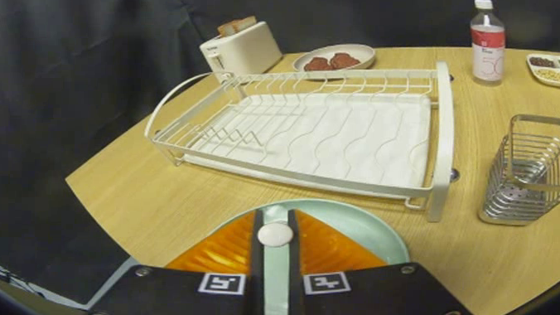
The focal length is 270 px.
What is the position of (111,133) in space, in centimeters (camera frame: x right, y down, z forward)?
(-66.0, -8.6, 91.8)

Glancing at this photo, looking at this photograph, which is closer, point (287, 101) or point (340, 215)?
point (340, 215)

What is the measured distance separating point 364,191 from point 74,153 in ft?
3.33

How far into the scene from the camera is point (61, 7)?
1.919 feet

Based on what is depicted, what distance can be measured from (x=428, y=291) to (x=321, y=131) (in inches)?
14.39

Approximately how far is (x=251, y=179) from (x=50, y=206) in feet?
3.04

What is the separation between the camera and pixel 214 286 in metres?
0.07

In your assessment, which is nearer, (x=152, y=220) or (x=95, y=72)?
(x=152, y=220)

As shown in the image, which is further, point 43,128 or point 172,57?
point 172,57

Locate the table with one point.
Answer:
(475, 261)

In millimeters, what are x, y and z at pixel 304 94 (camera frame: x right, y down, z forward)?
(49, -140, 519)

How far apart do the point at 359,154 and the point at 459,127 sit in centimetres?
16.0

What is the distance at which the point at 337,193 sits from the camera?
31.8 centimetres

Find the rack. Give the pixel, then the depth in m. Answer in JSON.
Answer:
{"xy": [310, 135], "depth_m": 0.419}

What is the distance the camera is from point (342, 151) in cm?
37.3

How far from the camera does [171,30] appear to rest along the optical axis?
91.5cm

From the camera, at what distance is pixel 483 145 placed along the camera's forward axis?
292mm

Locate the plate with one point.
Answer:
(367, 228)

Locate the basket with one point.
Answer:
(532, 168)

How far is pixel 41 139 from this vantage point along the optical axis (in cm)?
69.5

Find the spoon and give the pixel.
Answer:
(275, 234)

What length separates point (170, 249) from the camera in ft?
1.06
